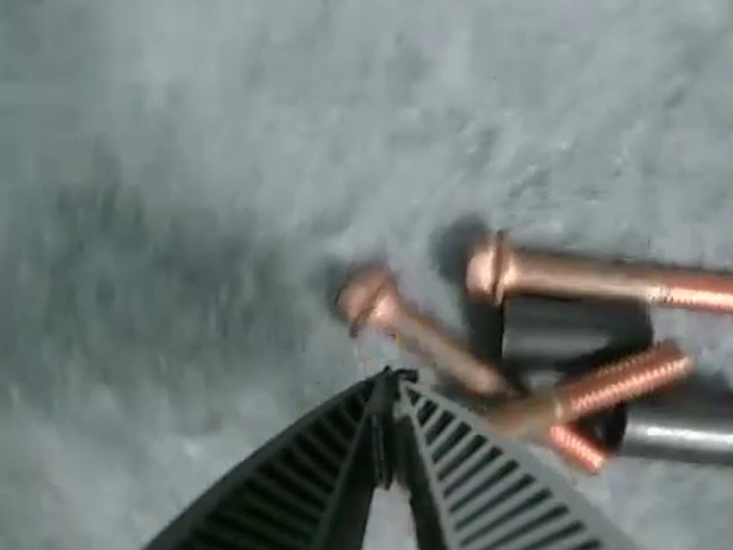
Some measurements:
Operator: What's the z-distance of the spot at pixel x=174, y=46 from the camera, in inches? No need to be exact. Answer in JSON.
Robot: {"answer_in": 8}
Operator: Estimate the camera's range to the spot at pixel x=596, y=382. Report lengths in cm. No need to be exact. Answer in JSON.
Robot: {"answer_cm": 16}
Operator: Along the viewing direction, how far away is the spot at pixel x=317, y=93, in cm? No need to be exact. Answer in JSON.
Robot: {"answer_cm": 19}
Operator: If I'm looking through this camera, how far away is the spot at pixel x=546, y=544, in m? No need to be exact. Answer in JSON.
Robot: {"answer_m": 0.09}
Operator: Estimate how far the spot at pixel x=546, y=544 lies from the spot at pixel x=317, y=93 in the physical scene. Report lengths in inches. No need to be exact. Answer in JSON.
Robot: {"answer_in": 6}
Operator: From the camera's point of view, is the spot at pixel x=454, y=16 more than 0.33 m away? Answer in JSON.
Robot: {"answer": false}
